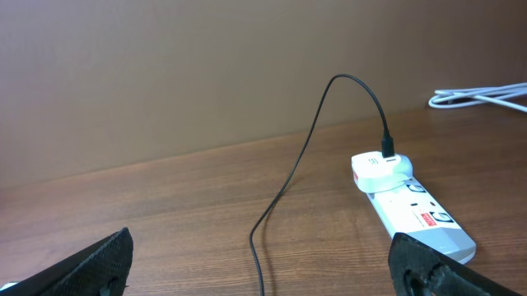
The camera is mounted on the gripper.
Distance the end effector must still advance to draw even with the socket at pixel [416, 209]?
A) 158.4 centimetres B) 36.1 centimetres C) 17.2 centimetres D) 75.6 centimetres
C
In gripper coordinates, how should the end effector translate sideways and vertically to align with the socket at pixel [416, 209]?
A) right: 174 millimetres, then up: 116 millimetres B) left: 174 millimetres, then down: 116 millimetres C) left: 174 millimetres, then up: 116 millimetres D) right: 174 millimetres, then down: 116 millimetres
D
